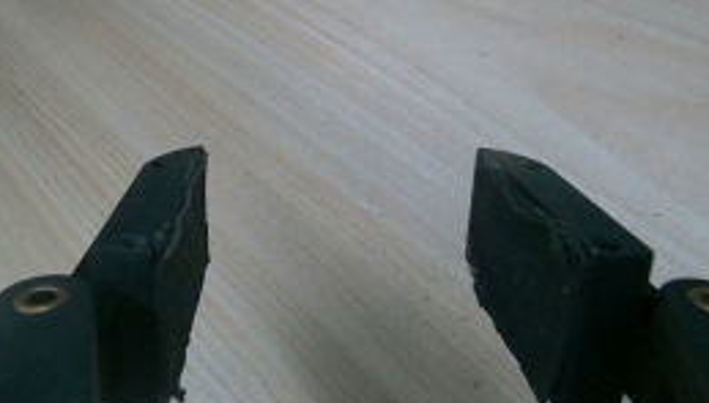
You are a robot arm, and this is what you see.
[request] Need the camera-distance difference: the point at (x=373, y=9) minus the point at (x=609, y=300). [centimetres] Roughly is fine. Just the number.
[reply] 10
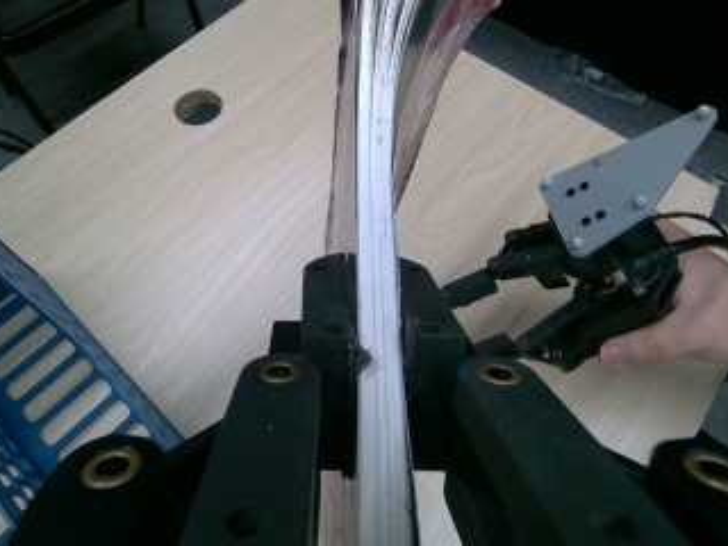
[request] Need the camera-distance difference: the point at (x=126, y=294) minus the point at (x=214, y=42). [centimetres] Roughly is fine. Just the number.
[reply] -14
